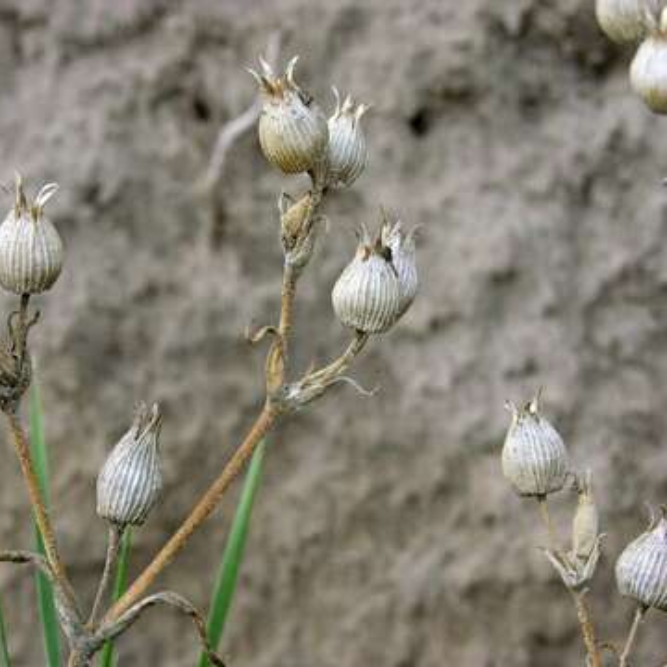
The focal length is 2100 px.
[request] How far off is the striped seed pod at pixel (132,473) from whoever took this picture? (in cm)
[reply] About 25.3 cm
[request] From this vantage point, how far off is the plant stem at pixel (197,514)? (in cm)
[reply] About 24.9 cm
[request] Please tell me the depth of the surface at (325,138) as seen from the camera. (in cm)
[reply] About 25.7 cm
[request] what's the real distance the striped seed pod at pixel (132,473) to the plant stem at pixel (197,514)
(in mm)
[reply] About 10 mm
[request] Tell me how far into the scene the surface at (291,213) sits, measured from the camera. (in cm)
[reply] About 25.9 cm
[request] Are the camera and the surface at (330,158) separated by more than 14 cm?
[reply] Yes
